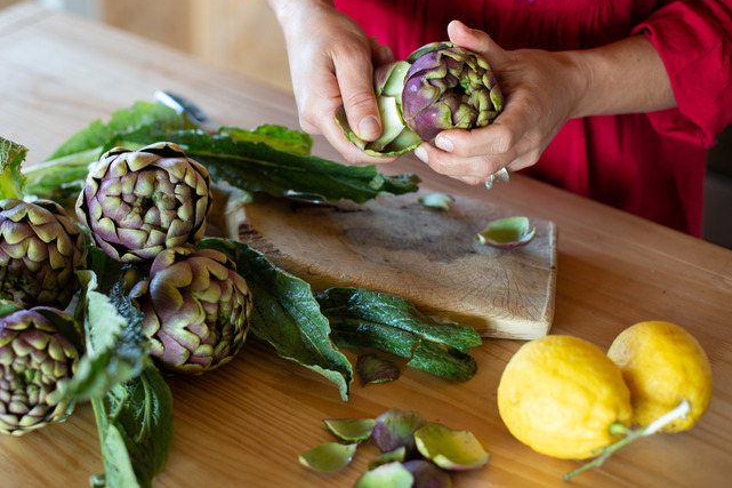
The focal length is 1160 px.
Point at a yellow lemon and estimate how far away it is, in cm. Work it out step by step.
Location: (563, 397)
Opposite edges: (504, 372), (628, 425)
Apparent size = √((628 − 504)² + (425 − 372)²) = 135 px
Actual size ≈ 7.9 cm
Distance = focal length × actual size / apparent size = 1160 × 7.9 / 135 = 67.9 cm
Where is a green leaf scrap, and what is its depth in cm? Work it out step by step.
Location: (399, 330)
Opposite edges: (315, 297), (474, 360)
Apparent size = √((474 − 315)² + (360 − 297)²) = 171 px
Actual size ≈ 11.4 cm
Distance = focal length × actual size / apparent size = 1160 × 11.4 / 171 = 77.3 cm
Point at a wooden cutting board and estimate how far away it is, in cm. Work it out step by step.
Location: (411, 257)
Opposite edges: (226, 216), (555, 287)
Apparent size = √((555 − 226)² + (287 − 216)²) = 337 px
Actual size ≈ 24.5 cm
Distance = focal length × actual size / apparent size = 1160 × 24.5 / 337 = 84.3 cm
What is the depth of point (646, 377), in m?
0.694
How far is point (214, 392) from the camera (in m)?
0.749
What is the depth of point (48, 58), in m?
1.097
